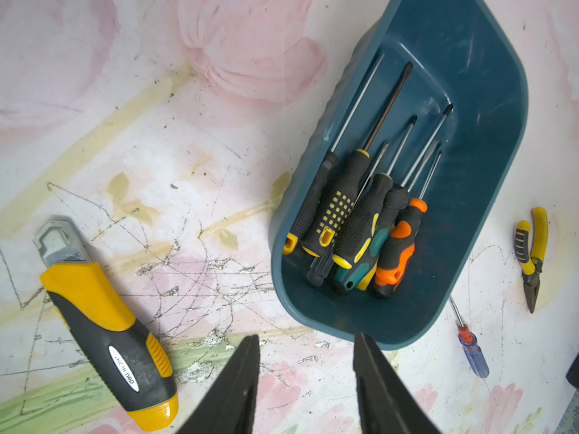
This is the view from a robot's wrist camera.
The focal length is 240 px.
How far should the hand move laterally to line up with the screwdriver at 469,341? [centimeters] Use a full sentence.
For the fingers to line up with the screwdriver at 469,341, the hand should shift 21.4 centimeters right.
Distance from the jaw tips to the screwdriver at 469,341 along the approach axis? [centimeters] Use a full sentence.
In the pointing direction, the distance still to close between the jaws and the screwdriver at 469,341 is 15.2 centimeters.
From the gripper's perspective, how far above or below its aim is the teal storage box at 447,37? [centimeters] Use a full sentence.
In the tool frame, the up-or-down offset from the tool line to the teal storage box is 11.8 centimeters up.
find the forward offset of the teal storage box from the fingertips along the tool axis
[centimeters] Use a full sentence.
Along the tool axis, the teal storage box sits beyond the tool tip by 17.6 centimeters.
